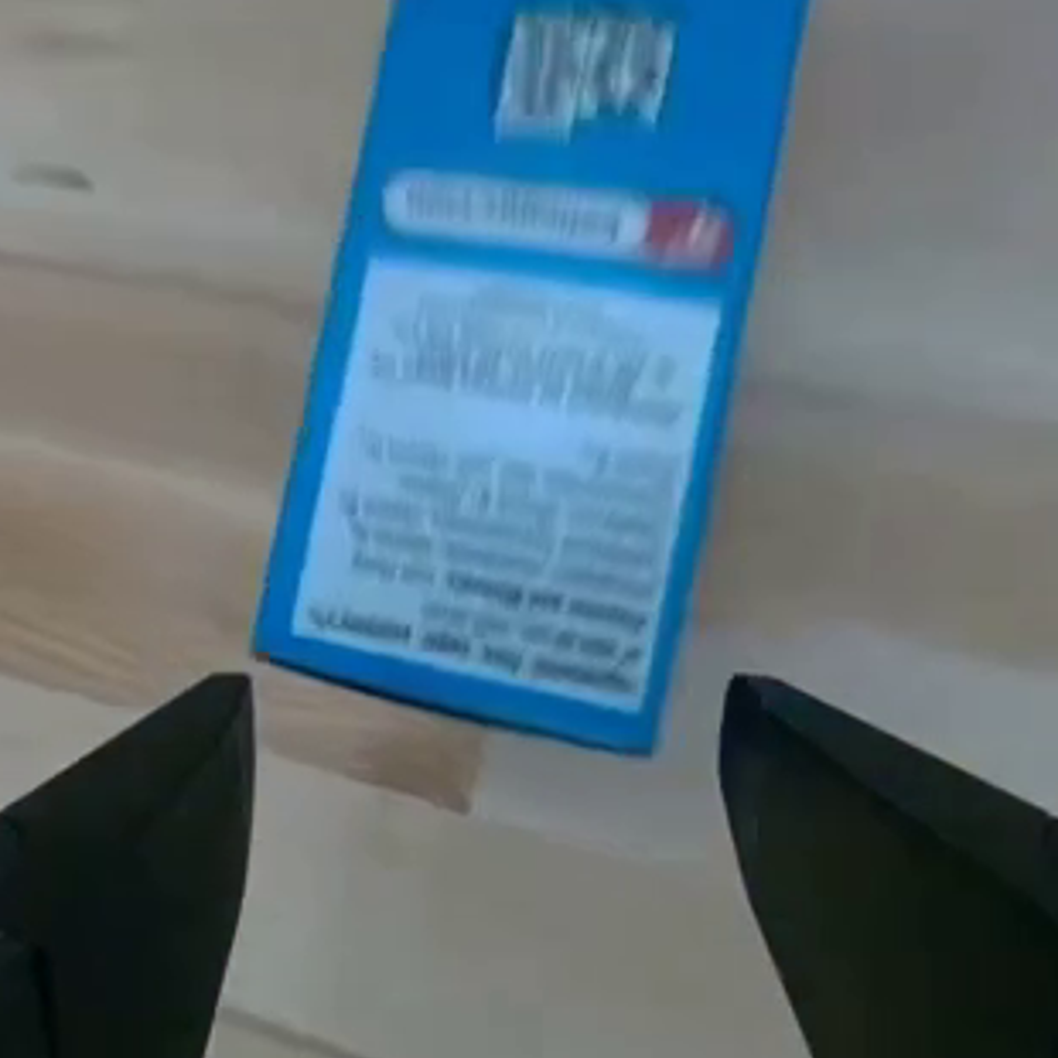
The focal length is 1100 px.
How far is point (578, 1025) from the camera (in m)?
0.175
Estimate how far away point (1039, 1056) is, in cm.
6.2
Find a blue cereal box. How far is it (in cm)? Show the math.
Pixel: (496, 499)
Edges: (341, 251), (741, 339)
Size in pixels = √((741 − 341)² + (339 − 251)²) = 410 px
Actual size ≈ 4.2 cm
Depth = focal length × actual size / size in pixels = 1100 × 4.2 / 410 = 11.3 cm
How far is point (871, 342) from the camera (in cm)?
17.2
